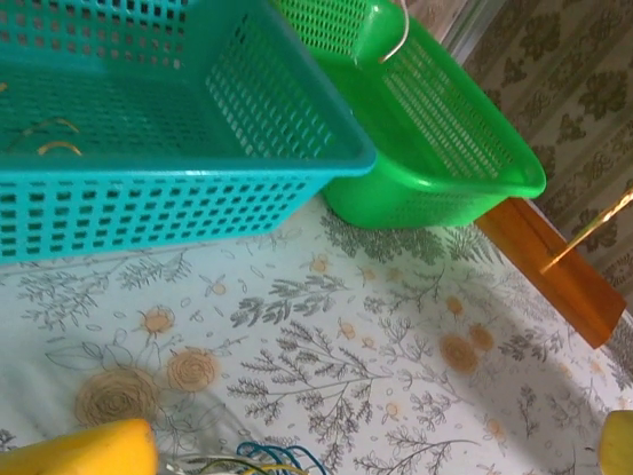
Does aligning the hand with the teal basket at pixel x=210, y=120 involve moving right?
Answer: No.
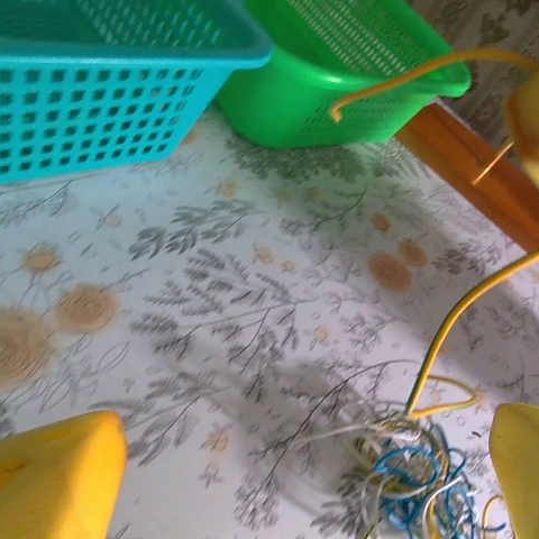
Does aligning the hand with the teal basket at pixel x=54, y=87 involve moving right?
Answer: No.
